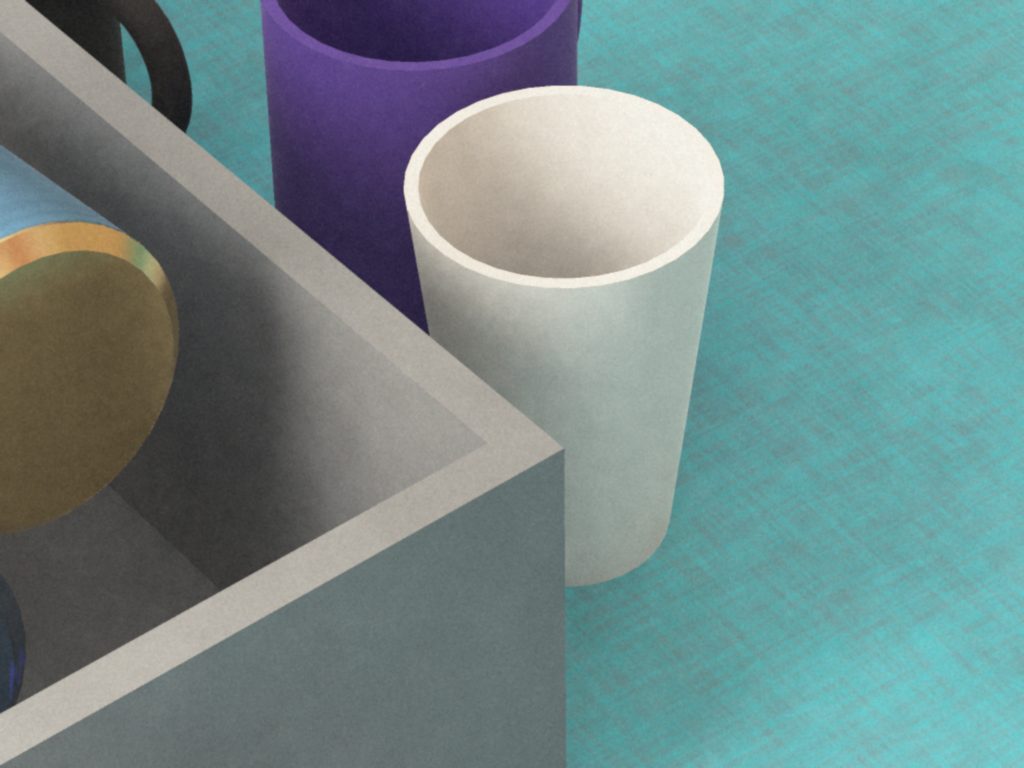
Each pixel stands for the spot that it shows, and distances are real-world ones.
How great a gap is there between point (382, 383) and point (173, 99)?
0.197 metres

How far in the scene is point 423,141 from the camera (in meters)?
0.839

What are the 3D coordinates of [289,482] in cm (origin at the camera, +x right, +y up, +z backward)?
(-4.7, -2.1, -81.6)

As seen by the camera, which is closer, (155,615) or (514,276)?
(514,276)

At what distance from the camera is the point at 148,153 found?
0.802 m

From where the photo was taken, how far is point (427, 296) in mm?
833

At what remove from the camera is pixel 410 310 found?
35.27 inches

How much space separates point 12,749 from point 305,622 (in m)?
0.062

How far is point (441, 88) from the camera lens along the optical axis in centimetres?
85.3

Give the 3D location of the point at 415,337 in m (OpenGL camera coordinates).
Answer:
(-0.019, 0.009, -0.758)

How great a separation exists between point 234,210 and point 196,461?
0.083m

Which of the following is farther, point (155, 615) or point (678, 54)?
point (678, 54)

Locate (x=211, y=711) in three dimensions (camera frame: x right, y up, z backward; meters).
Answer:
(-0.055, -0.060, -0.707)

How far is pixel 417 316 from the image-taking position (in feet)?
2.943

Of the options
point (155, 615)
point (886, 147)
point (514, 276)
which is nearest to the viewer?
point (514, 276)

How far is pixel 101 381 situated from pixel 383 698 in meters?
0.082

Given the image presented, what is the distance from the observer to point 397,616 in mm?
728

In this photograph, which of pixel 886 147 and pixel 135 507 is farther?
pixel 886 147

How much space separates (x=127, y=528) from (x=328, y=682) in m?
0.172

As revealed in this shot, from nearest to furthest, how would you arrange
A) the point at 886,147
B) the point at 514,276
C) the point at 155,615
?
1. the point at 514,276
2. the point at 155,615
3. the point at 886,147

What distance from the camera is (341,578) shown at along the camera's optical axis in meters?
0.711

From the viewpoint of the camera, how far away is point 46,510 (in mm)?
753

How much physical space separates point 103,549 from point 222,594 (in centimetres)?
18.1
